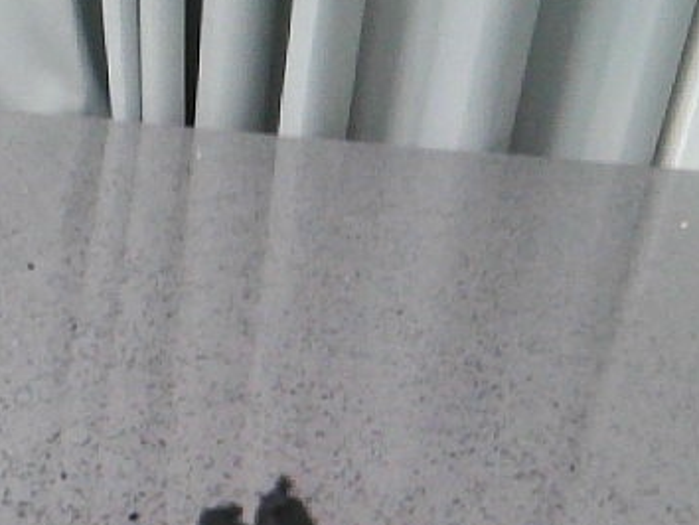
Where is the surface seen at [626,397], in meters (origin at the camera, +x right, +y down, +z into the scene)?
(0.099, 0.049, 0.360)

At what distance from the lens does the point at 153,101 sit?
653 millimetres

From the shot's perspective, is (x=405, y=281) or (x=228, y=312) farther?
(x=405, y=281)

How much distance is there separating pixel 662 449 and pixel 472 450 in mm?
66

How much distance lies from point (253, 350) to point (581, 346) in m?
0.135

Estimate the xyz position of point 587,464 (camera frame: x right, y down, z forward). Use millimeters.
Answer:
(75, 64, 312)

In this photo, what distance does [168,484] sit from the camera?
268 mm

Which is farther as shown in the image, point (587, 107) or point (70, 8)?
point (587, 107)

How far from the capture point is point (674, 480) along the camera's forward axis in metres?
0.311

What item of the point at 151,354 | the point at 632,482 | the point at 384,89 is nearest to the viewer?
the point at 632,482

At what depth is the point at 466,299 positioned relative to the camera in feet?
1.403

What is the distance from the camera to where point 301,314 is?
388 mm

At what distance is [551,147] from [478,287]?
30.6 cm

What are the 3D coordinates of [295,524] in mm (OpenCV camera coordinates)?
(-6, 29, 105)

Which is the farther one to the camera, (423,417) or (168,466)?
(423,417)

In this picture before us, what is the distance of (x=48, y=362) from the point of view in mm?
323

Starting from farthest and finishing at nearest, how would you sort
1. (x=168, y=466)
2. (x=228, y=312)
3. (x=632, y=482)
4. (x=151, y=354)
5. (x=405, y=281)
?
(x=405, y=281) → (x=228, y=312) → (x=151, y=354) → (x=632, y=482) → (x=168, y=466)

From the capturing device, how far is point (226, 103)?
67.3cm

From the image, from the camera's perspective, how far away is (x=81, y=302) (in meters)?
0.370

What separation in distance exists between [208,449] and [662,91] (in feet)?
1.667

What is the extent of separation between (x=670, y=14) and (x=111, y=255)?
42.8 centimetres

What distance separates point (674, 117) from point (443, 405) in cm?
43.7

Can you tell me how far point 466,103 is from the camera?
678 millimetres
